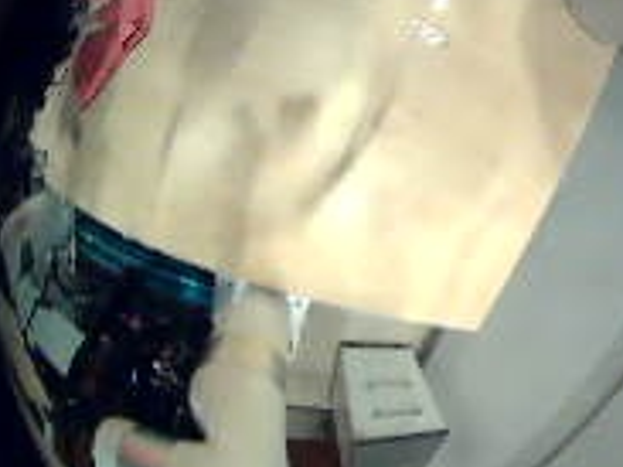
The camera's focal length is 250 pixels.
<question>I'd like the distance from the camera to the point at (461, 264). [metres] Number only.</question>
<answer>0.314</answer>
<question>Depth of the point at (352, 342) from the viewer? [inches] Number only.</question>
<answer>49.6</answer>
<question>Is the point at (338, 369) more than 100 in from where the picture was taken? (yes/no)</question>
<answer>No</answer>
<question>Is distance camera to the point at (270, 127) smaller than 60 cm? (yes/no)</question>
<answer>Yes</answer>
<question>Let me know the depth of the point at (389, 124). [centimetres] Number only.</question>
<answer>26.4</answer>
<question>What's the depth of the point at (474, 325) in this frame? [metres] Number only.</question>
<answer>0.354</answer>
